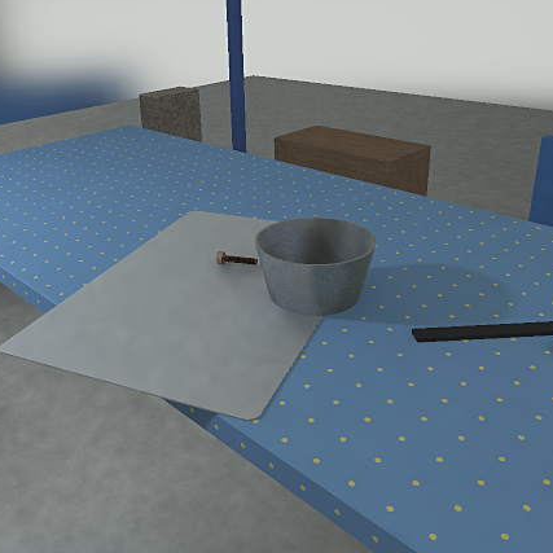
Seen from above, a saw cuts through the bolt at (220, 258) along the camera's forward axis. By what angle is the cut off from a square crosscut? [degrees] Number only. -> 15
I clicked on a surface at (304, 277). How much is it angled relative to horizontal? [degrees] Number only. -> 78
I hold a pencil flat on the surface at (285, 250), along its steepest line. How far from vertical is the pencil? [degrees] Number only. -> 13
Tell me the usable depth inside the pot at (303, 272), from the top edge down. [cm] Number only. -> 5
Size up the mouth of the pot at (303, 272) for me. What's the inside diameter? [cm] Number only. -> 12
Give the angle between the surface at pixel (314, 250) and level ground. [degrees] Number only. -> 77
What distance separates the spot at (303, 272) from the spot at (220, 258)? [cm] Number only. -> 16
